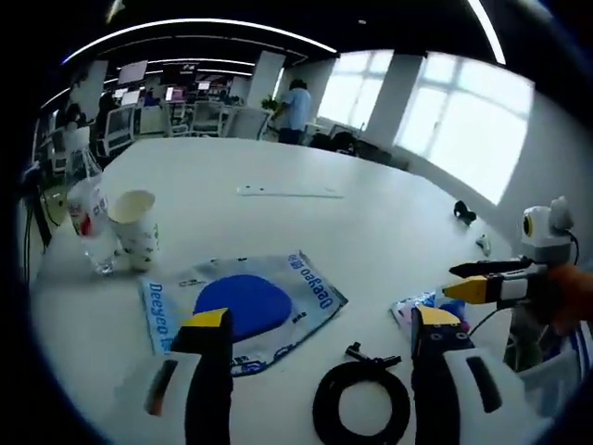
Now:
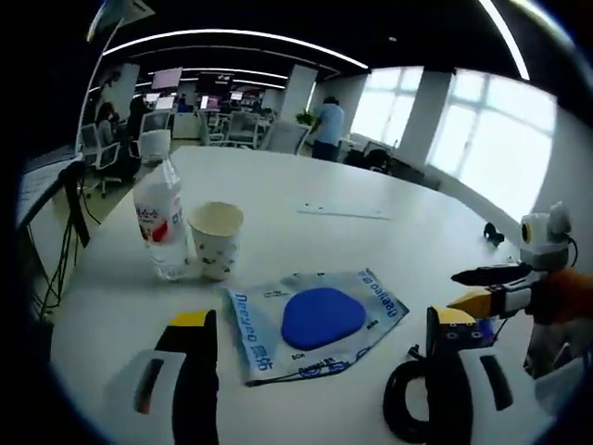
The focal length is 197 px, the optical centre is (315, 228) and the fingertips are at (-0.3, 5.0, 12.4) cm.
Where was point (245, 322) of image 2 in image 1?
[157, 312]
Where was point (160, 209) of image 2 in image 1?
[83, 203]
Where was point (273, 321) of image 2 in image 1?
[186, 312]
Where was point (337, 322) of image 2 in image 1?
[256, 314]
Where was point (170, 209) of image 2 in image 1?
[90, 202]
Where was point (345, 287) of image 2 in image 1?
[269, 274]
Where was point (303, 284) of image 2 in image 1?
[221, 271]
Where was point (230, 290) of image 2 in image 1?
[144, 280]
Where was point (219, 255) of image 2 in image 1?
[133, 244]
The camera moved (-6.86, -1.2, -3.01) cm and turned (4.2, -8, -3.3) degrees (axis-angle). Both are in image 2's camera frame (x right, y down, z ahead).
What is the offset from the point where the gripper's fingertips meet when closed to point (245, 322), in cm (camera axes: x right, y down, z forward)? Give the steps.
Same point in image 1: (157, 312)
Lens distortion: too large to triangulate
Depth by eye ≈ 17.6 cm
Right of the camera ≈ -7.1 cm
Down from the camera ≈ 9.6 cm
Offset = (right, down, depth) − fingertips = (-7.1, 9.6, 17.6) − (-0.3, 5.0, 12.4) = (-6.8, 4.6, 5.2) cm
Between the fingers? no
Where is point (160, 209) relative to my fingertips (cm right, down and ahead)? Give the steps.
Same point in image 1: (83, 203)
Lens distortion: too large to triangulate
Depth by eye ≈ 14.9 cm
Right of the camera ≈ -15.3 cm
Down from the camera ≈ -1.8 cm
Offset = (right, down, depth) − fingertips = (-15.3, -1.8, 14.9) − (-0.3, 5.0, 12.4) = (-15.0, -6.8, 2.5) cm
Between the fingers? no
